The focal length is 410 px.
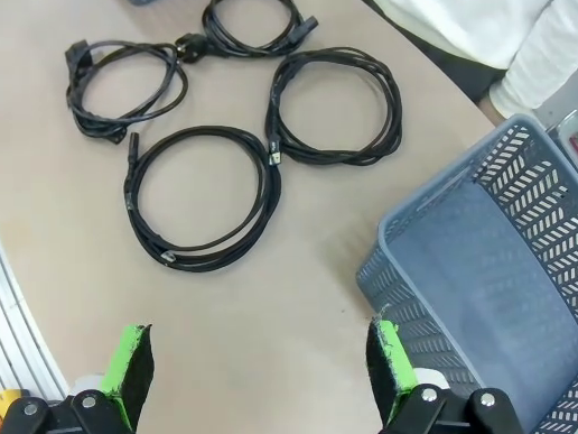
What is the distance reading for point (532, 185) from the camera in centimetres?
38.2

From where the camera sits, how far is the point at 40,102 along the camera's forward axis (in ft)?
1.502

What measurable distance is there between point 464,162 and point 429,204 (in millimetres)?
71

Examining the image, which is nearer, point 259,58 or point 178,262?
point 178,262

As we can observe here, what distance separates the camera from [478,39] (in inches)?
19.03

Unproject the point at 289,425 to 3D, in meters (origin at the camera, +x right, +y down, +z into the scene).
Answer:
(0.003, 0.199, 0.352)

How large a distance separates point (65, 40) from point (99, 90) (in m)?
0.133

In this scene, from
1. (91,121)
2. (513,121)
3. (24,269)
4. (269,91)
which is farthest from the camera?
(269,91)

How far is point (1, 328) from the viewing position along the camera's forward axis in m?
0.483

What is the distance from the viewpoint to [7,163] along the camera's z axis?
42.4 cm

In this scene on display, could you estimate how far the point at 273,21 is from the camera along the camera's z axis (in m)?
0.526

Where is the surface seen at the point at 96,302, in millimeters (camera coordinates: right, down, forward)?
(-197, 88, 378)

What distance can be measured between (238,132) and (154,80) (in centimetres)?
14.4

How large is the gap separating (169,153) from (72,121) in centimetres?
14.5

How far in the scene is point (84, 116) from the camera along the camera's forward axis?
0.430 meters

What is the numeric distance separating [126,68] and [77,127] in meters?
0.106

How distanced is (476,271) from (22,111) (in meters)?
0.604

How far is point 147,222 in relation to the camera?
41.2 centimetres

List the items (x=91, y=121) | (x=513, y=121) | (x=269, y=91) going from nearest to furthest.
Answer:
(x=513, y=121) → (x=91, y=121) → (x=269, y=91)

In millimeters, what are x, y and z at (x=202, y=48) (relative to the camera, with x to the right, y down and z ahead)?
(-107, -213, 473)

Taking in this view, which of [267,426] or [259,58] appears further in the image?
[259,58]

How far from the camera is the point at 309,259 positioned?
411 mm

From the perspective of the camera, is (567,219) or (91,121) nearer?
(567,219)
